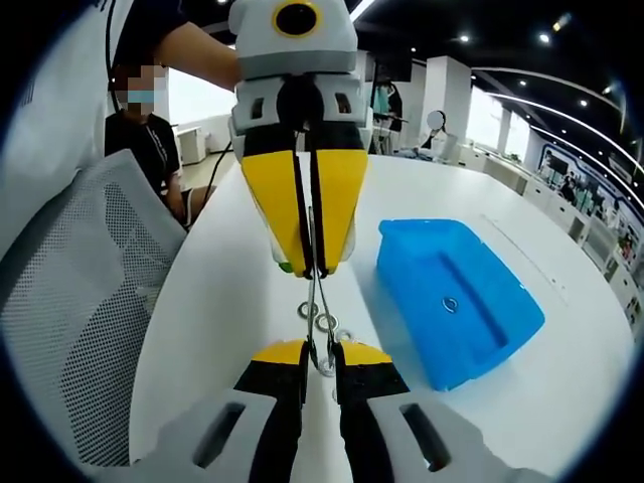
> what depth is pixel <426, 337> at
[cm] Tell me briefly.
Roughly 13.9 cm from the viewpoint.
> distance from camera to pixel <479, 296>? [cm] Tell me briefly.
Somewhere near 18.9 cm.
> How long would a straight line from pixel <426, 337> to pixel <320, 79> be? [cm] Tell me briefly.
Straight line: 19.6 cm.
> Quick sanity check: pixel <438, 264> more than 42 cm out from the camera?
Nope
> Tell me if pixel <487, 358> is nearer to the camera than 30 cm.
Yep
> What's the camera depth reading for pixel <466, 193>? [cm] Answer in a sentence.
Its depth is about 48.8 cm.
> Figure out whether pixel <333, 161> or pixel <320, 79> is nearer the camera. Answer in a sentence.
That's pixel <333, 161>.
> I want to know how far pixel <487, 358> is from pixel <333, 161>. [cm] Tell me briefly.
About 20.7 cm, straight-line.
